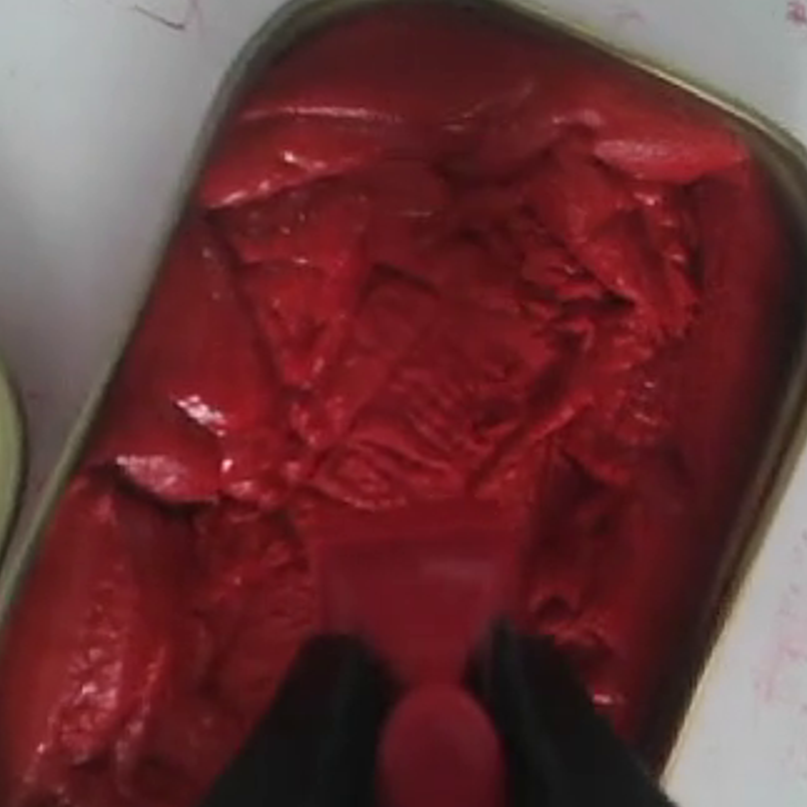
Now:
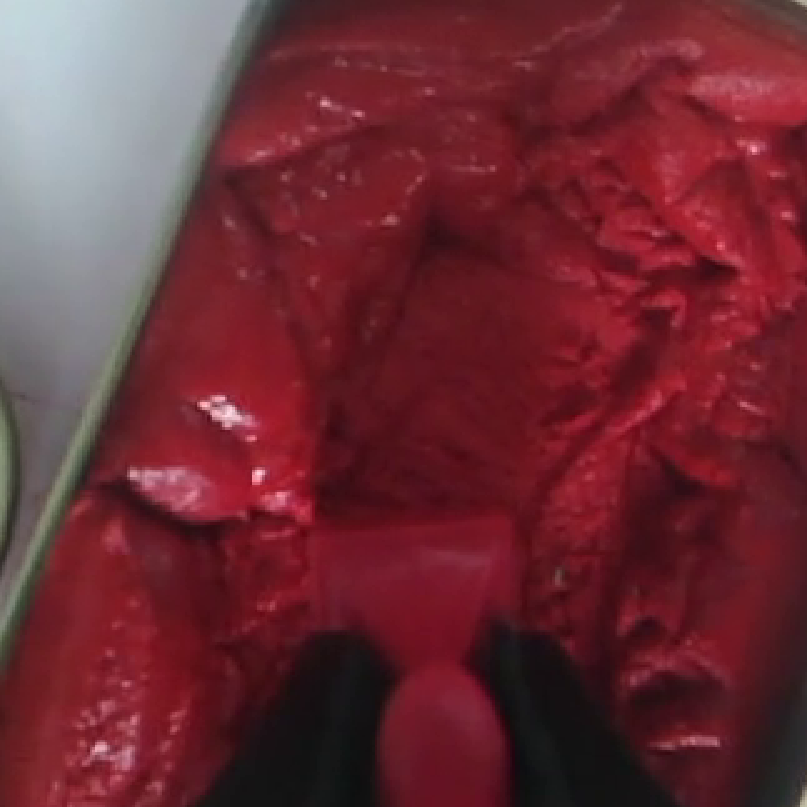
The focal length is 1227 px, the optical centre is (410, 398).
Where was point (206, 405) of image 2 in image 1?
[183, 404]
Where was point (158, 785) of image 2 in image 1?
[138, 726]
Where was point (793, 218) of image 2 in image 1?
[683, 260]
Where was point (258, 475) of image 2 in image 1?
[227, 466]
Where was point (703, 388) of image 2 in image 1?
[606, 401]
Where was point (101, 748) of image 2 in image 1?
[89, 689]
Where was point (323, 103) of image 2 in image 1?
[287, 156]
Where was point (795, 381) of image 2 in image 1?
[683, 396]
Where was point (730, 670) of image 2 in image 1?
[622, 641]
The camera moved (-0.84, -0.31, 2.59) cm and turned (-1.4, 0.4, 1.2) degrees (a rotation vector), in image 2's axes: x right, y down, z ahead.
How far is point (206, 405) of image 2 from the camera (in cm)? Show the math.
In image 1: (183, 404)
Lens distortion: small
Without the rotation = (183, 404) rotated by (1.4, -0.4, -1.2) degrees = (174, 379)
Disparity in x = 174 − 206 = -32 px
Pixels from centre = 174 − 410 = -236 px
Depth = (focal length × move right − pixels from centre × move ahead) ÷ disparity = (1227 × (-0.84) − (-236) × 2.59) ÷ (-32) = (-1030.68 − (-611.24)) ÷ (-32) = -419.44 ÷ (-32) = 13.1 cm
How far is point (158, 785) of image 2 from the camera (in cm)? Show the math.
In image 1: (138, 726)
Lens distortion: small
Without the rotation = (138, 726) rotated by (1.4, -0.4, -1.2) degrees = (137, 700)
Disparity in y = 700 − 785 = -85 px
Pixels from centre = 700 − 398 = 302 px
Depth = (focal length × move down − pixels from centre × move ahead) ÷ disparity = (1227 × (-0.31) − 302 × 2.59) ÷ (-85) = (-380.37 − 782.18) ÷ (-85) = -1162.55 ÷ (-85) = 13.7 cm
